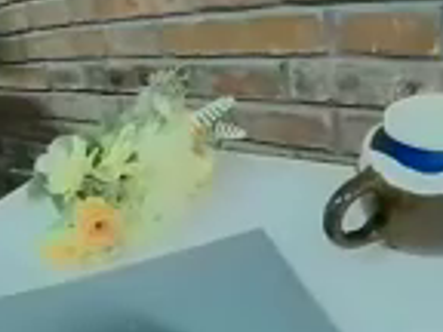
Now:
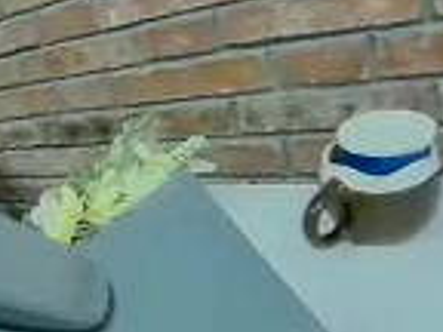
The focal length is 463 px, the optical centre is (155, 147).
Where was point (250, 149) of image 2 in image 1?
[298, 118]
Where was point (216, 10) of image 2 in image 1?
out of view
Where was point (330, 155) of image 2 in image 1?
[373, 139]
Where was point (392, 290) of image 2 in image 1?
[415, 310]
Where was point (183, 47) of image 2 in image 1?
out of view
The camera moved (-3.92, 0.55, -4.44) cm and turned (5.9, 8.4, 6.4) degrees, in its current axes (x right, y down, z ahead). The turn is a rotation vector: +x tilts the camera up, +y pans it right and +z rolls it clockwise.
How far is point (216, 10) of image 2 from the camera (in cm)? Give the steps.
Match in image 1: out of view, so can't triangulate
Depth ≈ 56.3 cm
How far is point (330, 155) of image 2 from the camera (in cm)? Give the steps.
Match in image 1: (373, 139)
Lens distortion: too large to triangulate
Depth ≈ 36.8 cm
